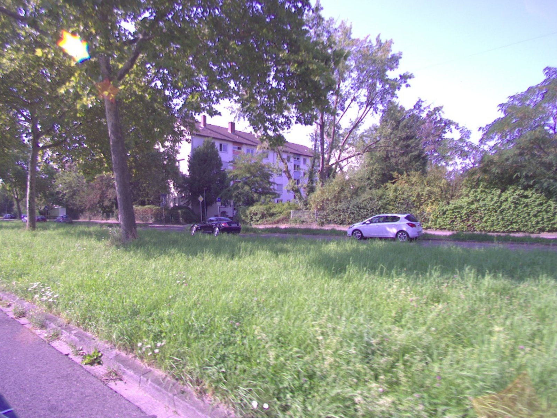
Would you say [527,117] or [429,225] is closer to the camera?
[527,117]

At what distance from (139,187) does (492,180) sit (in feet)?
147

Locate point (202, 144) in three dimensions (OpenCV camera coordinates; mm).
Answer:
(-10790, -8790, 48164)

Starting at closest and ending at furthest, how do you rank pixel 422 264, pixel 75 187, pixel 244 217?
pixel 422 264 → pixel 244 217 → pixel 75 187

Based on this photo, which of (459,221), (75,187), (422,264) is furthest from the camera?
(75,187)

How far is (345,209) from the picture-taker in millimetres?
27599

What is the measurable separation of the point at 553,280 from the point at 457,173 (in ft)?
63.5

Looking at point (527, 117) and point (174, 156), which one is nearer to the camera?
point (527, 117)

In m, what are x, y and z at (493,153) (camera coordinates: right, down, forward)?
(12.11, -3.05, 20.62)

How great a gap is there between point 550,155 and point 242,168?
2535 centimetres

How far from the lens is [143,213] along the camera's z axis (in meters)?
48.2

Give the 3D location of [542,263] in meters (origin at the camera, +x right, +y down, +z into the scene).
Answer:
(4.61, 0.93, 6.46)

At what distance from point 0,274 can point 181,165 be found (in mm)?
45010

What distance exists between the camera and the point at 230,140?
179 ft

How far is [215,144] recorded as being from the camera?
52162mm

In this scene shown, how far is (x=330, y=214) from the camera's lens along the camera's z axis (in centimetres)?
2874

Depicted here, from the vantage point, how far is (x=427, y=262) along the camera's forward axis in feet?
21.9

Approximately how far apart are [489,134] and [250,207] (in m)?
20.9

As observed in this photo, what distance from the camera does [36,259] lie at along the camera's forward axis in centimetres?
826

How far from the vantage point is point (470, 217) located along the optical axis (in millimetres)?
22553

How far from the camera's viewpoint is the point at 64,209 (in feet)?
221

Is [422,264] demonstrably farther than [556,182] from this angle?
No

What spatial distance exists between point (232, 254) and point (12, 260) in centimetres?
510
